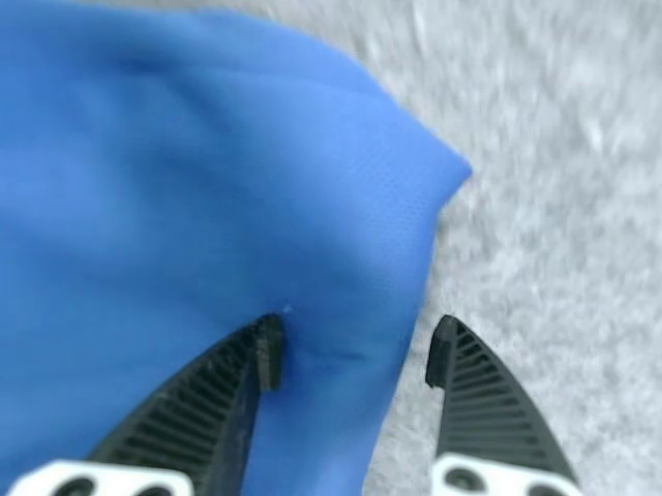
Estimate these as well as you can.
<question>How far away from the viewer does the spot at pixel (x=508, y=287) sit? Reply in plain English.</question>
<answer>I'd estimate 13.5 cm.</answer>
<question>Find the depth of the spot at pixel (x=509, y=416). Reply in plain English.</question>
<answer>About 8.7 cm.</answer>
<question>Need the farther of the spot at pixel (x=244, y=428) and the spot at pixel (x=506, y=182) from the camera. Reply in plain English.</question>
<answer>The more distant is the spot at pixel (x=506, y=182).</answer>
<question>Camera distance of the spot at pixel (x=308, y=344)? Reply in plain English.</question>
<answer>The depth is 13.2 cm.</answer>
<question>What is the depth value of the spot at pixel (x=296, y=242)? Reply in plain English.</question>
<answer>Looks like 13.1 cm.</answer>
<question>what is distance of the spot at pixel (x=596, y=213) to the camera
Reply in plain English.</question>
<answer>Depth: 13.2 cm.</answer>
